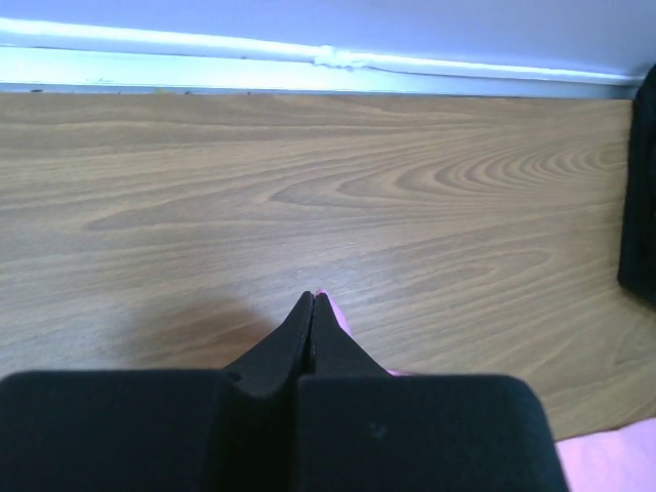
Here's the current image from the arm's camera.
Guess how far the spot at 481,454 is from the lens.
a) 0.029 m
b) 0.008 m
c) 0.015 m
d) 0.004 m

a)

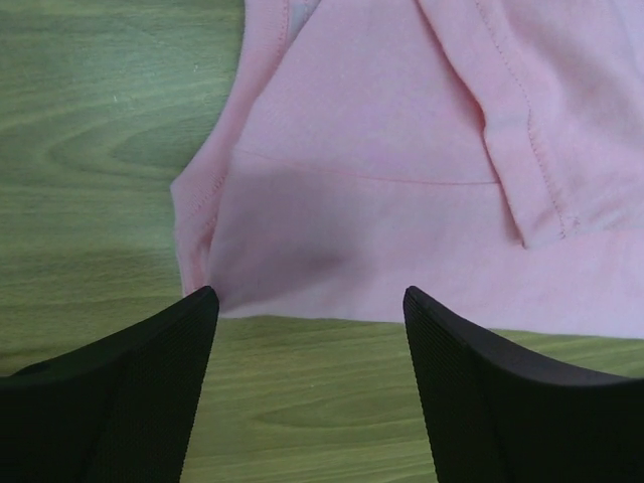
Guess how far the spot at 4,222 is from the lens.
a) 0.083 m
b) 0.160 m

b)

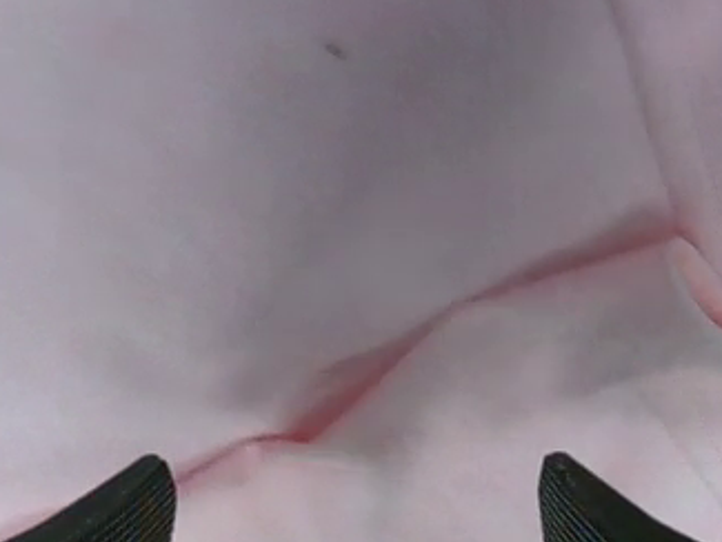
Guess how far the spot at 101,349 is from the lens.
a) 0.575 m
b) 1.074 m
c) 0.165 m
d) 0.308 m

c)

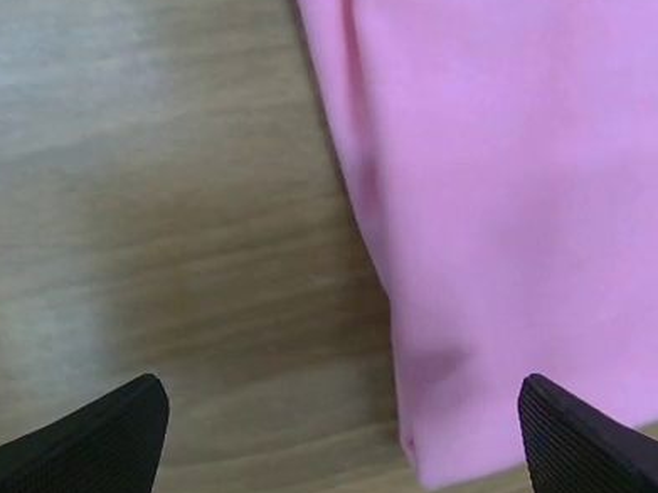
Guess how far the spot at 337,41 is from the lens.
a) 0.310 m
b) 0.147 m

b)

